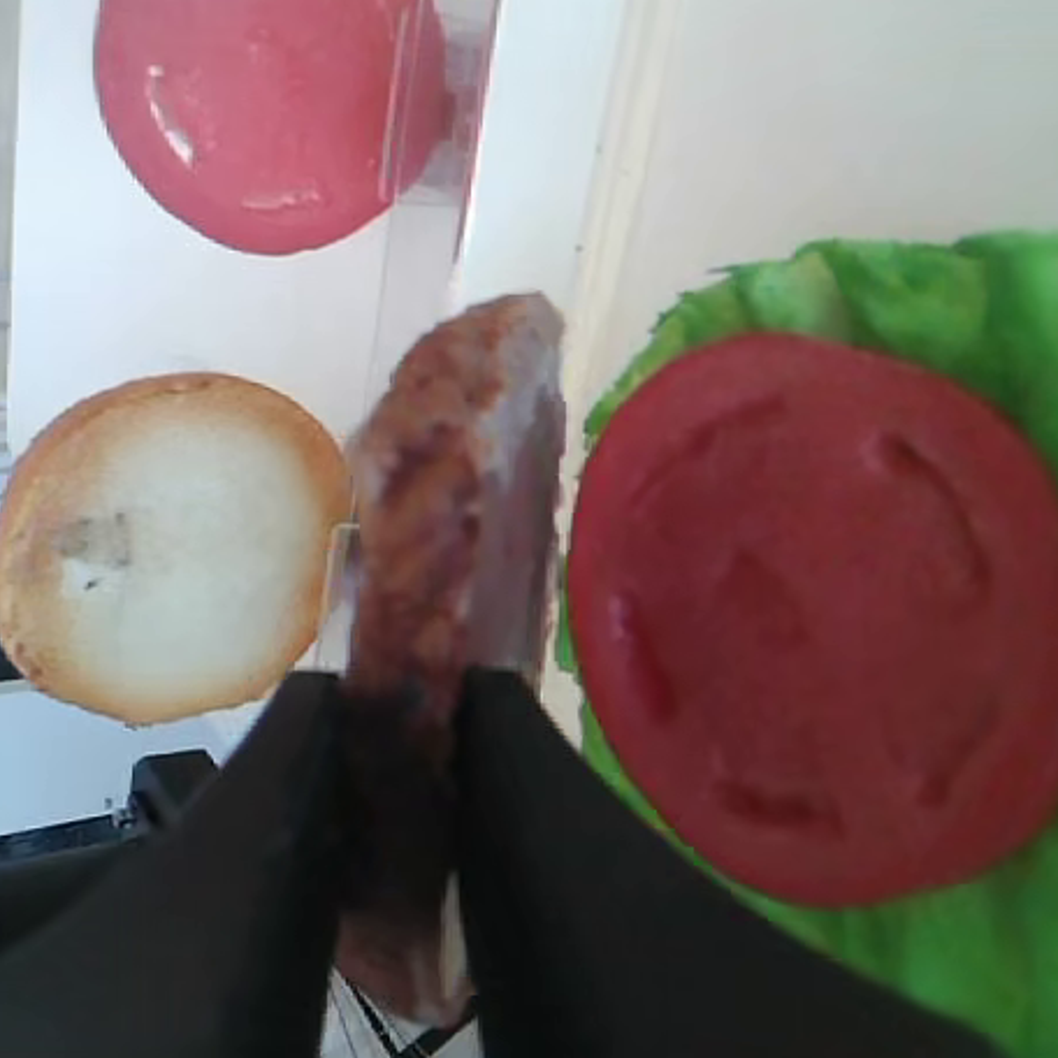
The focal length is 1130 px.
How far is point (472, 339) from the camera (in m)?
0.127
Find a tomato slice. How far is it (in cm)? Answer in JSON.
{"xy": [824, 646], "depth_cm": 15.5}
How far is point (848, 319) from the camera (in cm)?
16.0
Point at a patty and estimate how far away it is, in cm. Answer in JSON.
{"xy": [455, 502], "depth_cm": 10.9}
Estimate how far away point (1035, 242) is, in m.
0.138
